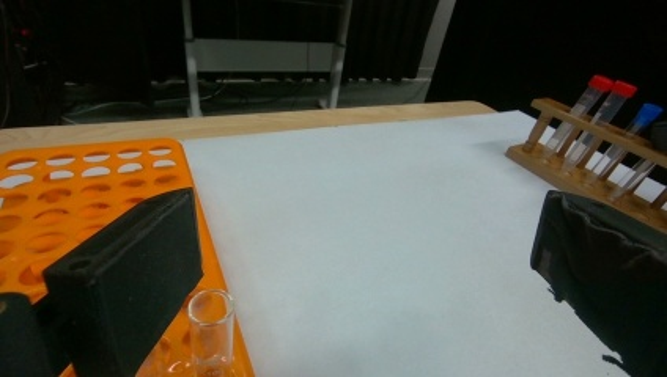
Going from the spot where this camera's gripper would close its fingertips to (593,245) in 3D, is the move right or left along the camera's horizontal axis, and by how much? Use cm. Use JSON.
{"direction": "right", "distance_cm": 4.3}

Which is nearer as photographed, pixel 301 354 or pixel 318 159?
pixel 301 354

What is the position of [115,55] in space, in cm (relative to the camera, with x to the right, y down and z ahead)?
(-93.8, -57.6, 145.6)

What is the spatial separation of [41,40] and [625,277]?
6.860 ft

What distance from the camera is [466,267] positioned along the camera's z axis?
0.294m

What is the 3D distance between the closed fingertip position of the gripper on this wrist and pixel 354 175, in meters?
0.275

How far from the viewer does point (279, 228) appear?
11.74 inches

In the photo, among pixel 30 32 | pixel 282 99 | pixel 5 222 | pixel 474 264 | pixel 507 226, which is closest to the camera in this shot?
pixel 5 222

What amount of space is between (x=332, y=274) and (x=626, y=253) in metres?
0.218

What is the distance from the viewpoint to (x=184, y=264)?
0.259 ft

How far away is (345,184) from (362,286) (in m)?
0.135

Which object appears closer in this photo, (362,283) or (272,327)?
(272,327)

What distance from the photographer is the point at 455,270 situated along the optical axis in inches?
11.37

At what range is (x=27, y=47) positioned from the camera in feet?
4.681

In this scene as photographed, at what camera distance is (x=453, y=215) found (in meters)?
0.352

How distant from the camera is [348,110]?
58.1 centimetres

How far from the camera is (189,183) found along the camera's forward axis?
0.255 metres

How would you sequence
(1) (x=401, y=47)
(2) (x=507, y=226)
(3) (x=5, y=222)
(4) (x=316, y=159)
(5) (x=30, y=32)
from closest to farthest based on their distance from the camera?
(3) (x=5, y=222)
(2) (x=507, y=226)
(4) (x=316, y=159)
(5) (x=30, y=32)
(1) (x=401, y=47)

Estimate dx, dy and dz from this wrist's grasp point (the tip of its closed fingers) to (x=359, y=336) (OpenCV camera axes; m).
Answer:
(0.007, 0.091, 0.113)

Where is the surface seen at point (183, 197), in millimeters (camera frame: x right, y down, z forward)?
(-35, 2, 79)

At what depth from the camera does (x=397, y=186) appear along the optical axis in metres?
0.380

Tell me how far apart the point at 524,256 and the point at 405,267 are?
12.4 centimetres

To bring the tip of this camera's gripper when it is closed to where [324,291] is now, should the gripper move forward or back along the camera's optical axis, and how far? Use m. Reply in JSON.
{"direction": "forward", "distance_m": 0.138}

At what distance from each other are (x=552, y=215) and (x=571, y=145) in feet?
1.538

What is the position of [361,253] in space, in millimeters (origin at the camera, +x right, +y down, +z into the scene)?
(23, 54, 289)

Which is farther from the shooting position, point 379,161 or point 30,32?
point 30,32

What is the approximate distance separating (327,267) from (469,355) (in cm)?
11.6
